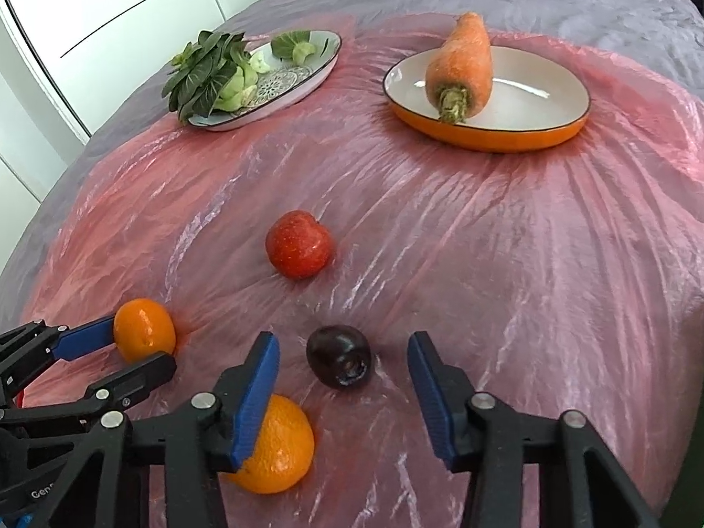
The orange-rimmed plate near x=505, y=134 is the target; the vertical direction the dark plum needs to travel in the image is up.
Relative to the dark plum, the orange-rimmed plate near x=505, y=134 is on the right in the image.
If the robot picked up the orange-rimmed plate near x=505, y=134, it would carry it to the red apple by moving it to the left in the frame.
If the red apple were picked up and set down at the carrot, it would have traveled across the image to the right.
